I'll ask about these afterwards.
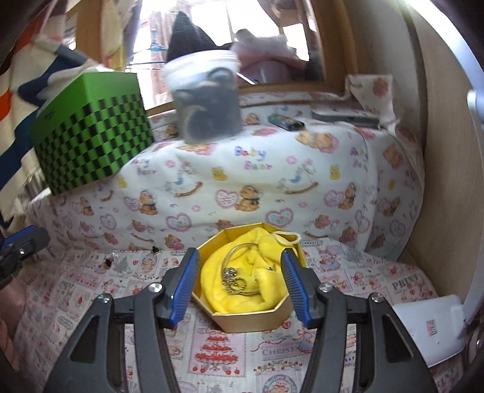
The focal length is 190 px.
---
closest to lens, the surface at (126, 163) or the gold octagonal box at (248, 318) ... The gold octagonal box at (248, 318)
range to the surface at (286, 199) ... 9 in
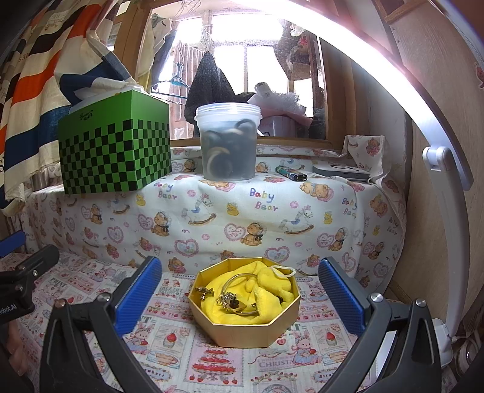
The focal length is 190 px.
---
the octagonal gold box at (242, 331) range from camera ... 5 in
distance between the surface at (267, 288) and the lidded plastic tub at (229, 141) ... 7 in
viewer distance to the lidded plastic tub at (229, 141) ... 9 in
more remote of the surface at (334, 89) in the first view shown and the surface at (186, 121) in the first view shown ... The surface at (334, 89) in the first view shown
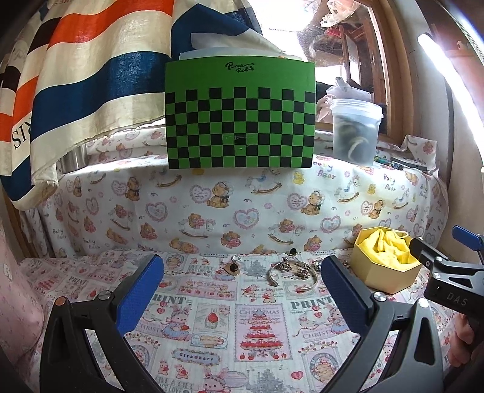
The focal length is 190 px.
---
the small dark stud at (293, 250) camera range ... 11 in
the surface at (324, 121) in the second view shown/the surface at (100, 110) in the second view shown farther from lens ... The surface at (324, 121) in the second view shown
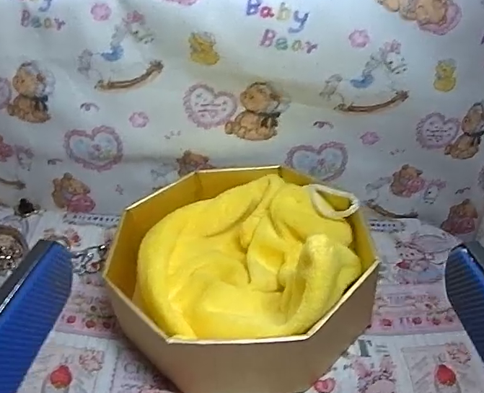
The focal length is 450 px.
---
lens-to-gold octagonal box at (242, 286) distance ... 8 in
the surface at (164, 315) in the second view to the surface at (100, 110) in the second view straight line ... 11 in
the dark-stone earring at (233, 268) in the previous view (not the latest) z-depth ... 10 in
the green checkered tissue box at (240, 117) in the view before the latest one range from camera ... 7 in
